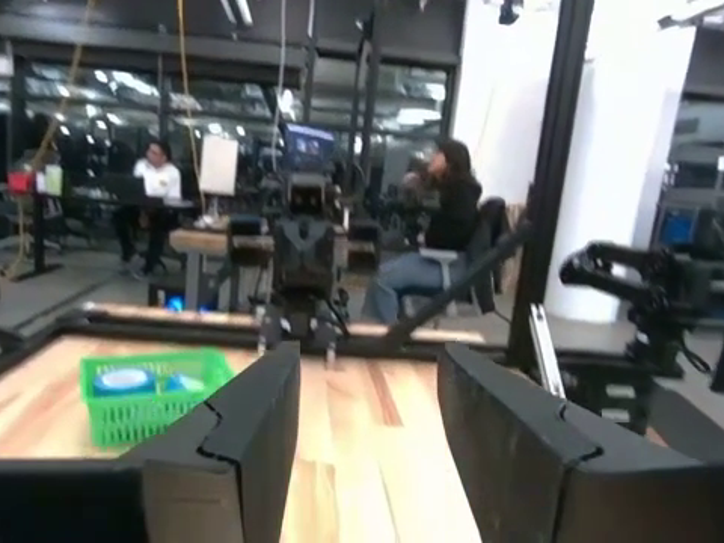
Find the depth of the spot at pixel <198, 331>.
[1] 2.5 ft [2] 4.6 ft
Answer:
1
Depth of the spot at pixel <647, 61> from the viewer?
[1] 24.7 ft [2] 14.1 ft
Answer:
2
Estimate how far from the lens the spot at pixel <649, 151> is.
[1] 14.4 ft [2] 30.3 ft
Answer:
1
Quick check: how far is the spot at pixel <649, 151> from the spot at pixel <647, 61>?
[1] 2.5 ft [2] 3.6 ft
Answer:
1
